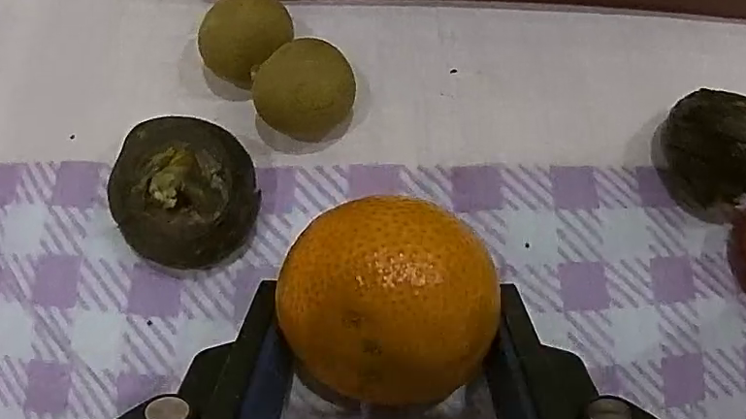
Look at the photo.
Q1. Would light from a torch held at the dark wrinkled fruit @ (179,183) have to travel right or left across the picture to reach the small orange @ (384,293)?
A1. Right

Q2. After rotating the frame by 180°, which direction from the dark wrinkled fruit @ (179,183), left or right, would you look to find the small orange @ (384,293)?
A2. Left

